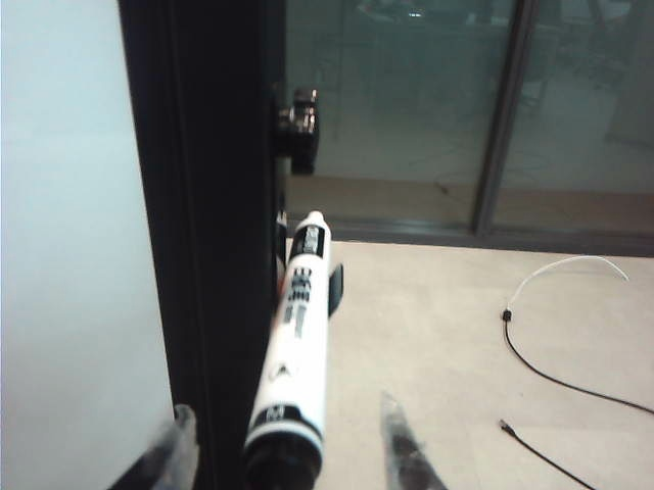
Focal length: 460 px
Q: Distance of the pen at (294, 357) from the lens? (in metres)
A: 0.11 meters or so.
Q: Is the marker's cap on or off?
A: The marker's cap is on.
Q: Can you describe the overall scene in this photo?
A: A white marker with black ends is near the middle of the view, beside a dark vertical frame and a pale panel on the left. Two gripper fingertips show at the bottom edge, and cables lie on a light beige floor to the right. Behind them are glass panels with dark frames.
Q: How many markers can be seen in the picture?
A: There is one marker.
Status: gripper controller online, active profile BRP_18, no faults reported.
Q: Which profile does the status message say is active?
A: BRP_18
